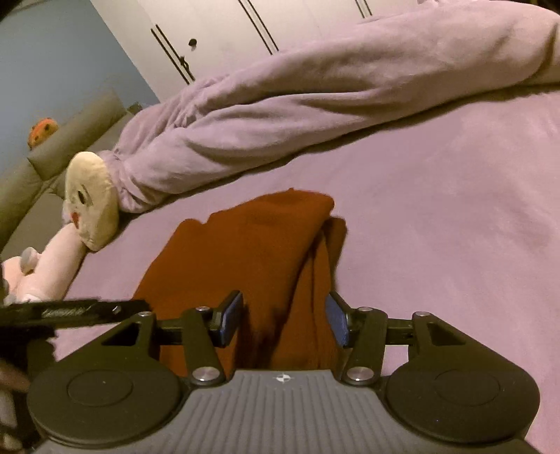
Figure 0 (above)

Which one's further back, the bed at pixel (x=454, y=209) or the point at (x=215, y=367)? The bed at pixel (x=454, y=209) is further.
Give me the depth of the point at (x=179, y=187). Looks like 543 mm.
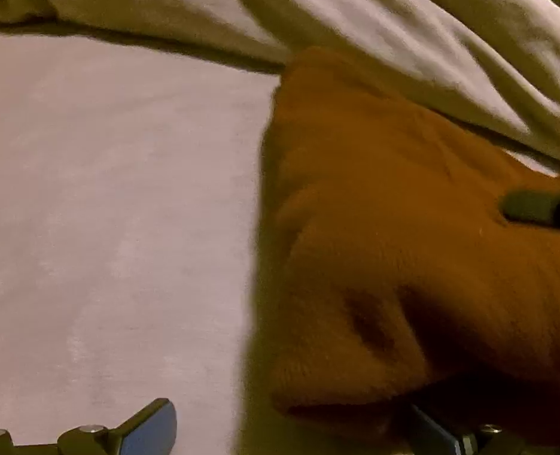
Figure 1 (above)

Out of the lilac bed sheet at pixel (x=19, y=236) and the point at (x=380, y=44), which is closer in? The lilac bed sheet at pixel (x=19, y=236) is in front.
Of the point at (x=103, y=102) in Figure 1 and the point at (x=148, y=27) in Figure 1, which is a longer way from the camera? That's the point at (x=148, y=27) in Figure 1.
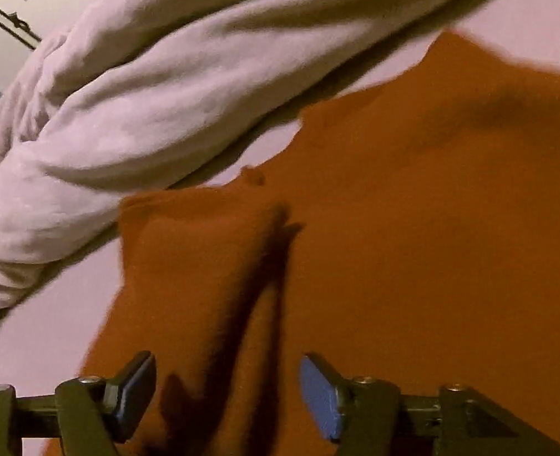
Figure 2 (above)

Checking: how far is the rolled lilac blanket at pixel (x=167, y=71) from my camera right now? Around 321 mm.
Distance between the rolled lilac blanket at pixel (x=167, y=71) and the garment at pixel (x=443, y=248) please I get 264 mm.
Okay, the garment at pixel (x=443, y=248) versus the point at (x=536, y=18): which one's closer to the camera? The garment at pixel (x=443, y=248), it seems.
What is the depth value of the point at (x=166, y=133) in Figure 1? Around 281 mm.
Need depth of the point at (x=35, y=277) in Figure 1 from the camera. About 186 mm from the camera.
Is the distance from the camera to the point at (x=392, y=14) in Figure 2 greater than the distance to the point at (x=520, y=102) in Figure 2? Yep.
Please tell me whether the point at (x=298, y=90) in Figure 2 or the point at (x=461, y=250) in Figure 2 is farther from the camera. It would be the point at (x=298, y=90) in Figure 2.
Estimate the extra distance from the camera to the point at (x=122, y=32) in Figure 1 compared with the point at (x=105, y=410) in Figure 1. Around 213 mm, I think.
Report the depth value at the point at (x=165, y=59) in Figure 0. The depth is 1838 mm.
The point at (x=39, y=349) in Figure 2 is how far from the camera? Approximately 405 mm.
